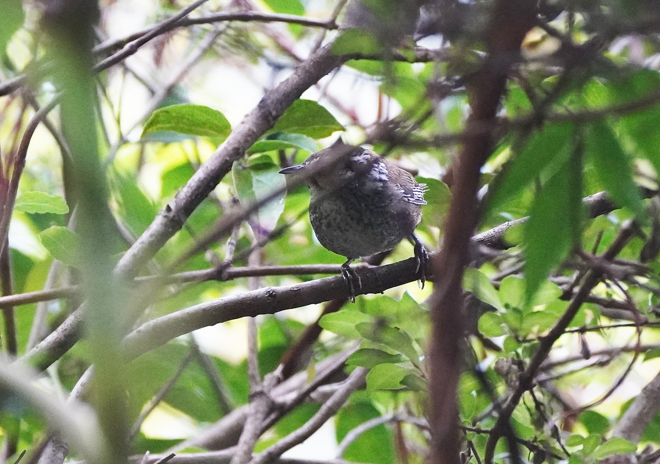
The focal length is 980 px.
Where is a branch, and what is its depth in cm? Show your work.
Pixel: (195, 192)
Endpoints: (34, 364), (330, 44)
Size in pixels = √((330 - 34)² + (364 - 44)²) = 436 px
True size ≈ 21.6 cm
Distance = focal length · true size / size in pixels = 980 · 21.6 / 436 = 48.6 cm
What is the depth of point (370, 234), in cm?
61.3
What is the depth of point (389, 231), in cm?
61.1
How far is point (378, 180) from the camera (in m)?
0.630
